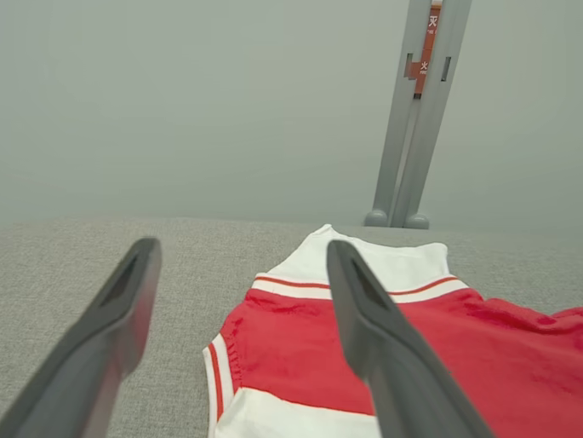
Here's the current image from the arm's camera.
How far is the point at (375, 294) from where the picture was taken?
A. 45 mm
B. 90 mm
B. 90 mm

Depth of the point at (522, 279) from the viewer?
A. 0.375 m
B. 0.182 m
A. 0.375 m

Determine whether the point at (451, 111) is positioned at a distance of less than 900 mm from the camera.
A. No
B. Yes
B. Yes

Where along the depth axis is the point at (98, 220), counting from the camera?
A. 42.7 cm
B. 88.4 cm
A. 42.7 cm

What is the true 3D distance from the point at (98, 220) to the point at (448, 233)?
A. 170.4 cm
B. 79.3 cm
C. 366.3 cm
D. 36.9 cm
D. 36.9 cm

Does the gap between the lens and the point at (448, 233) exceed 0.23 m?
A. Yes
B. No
A. Yes

